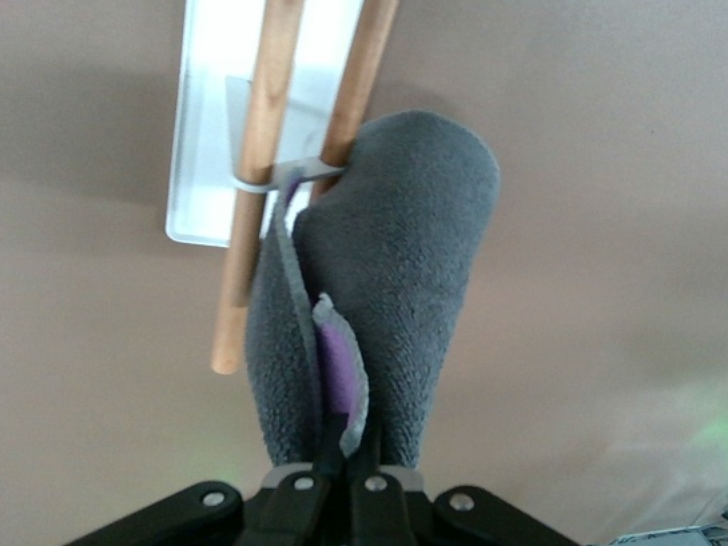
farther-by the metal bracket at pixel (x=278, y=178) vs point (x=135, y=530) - 4.8in.
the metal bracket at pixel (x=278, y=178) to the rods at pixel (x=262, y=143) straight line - 0.8in.
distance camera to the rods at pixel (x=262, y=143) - 8.3in.
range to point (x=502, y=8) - 12.7in.
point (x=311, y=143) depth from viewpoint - 13.9in.
